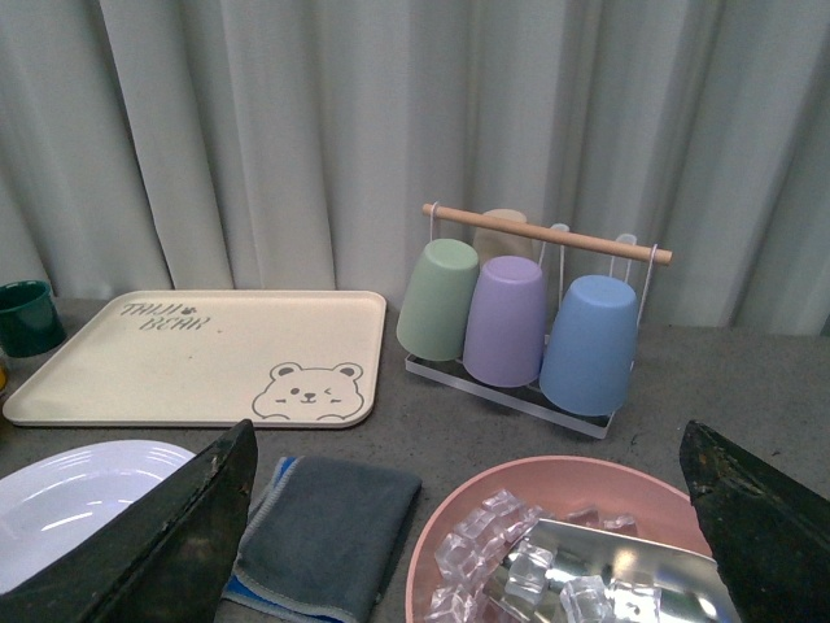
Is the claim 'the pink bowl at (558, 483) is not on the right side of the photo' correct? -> no
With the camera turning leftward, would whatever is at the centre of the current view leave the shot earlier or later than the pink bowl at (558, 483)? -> later
